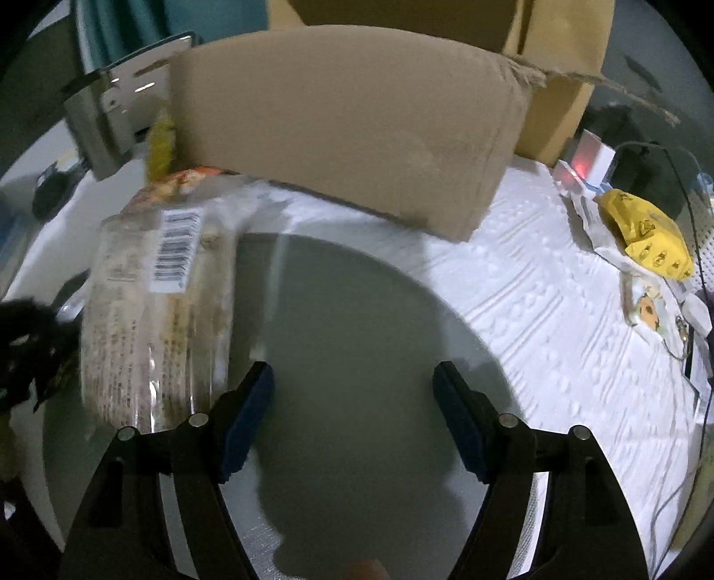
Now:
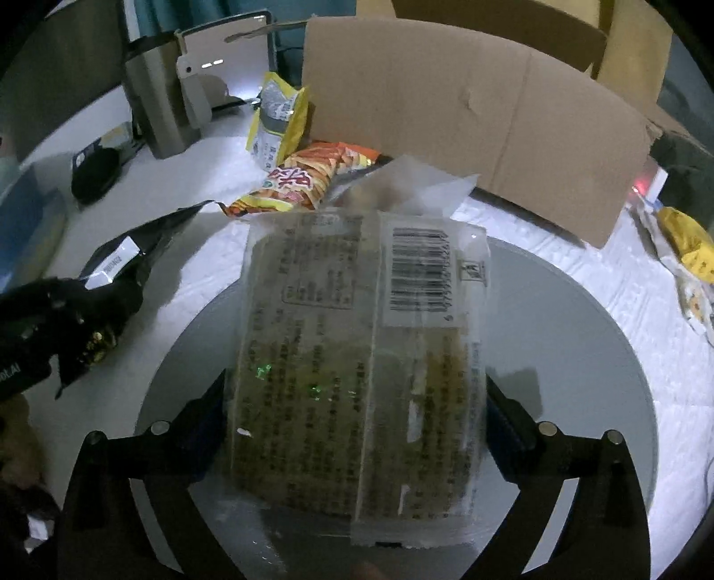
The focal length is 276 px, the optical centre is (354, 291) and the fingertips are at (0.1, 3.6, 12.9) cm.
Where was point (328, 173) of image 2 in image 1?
[169, 192]
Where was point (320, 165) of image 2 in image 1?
[164, 186]
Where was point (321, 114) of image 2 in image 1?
[185, 139]
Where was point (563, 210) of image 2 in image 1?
[393, 195]
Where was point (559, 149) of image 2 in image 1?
[373, 127]
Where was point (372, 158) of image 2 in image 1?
[215, 172]
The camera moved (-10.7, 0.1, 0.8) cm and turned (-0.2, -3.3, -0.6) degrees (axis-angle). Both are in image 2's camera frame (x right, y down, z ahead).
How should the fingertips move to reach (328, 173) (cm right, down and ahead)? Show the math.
In image 1: (169, 192)
Lens distortion: too large to triangulate
Depth by eye ≈ 15.5 cm
Right of the camera ≈ -1.6 cm
Down from the camera ≈ -7.1 cm
Offset = (right, down, depth) − fingertips = (-1.6, -7.1, 15.5) − (0.1, 3.6, 12.9) = (-1.7, -10.7, 2.6) cm
Between the fingers? no
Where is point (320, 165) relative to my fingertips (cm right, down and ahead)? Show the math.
In image 1: (164, 186)
Lens distortion: too large to triangulate
Depth by eye ≈ 15.2 cm
Right of the camera ≈ -2.1 cm
Down from the camera ≈ -7.5 cm
Offset = (right, down, depth) − fingertips = (-2.1, -7.5, 15.2) − (0.1, 3.6, 12.9) = (-2.2, -11.1, 2.3) cm
Between the fingers? no
